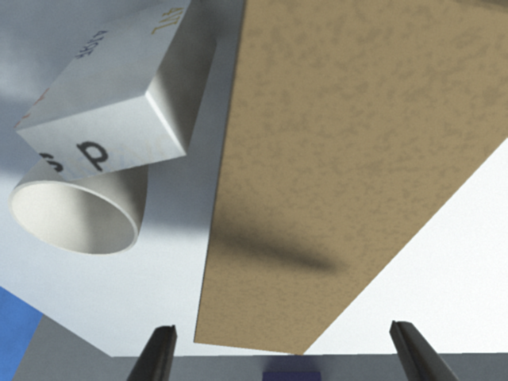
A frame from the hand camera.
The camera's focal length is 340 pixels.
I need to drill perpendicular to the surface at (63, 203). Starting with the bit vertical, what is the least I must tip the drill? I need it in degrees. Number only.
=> 81
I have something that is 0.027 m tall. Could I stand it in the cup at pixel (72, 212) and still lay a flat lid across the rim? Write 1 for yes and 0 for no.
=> 1
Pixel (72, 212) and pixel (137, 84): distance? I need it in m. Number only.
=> 0.145
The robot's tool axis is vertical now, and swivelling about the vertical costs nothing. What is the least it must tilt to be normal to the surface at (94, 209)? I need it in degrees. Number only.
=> 80
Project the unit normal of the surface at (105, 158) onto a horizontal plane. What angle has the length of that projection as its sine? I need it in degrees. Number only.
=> 0
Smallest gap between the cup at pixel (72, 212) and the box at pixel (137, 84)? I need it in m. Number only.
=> 0.032
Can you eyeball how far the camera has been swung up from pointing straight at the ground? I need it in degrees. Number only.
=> 47
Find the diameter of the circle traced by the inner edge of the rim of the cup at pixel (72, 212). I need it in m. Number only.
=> 0.060
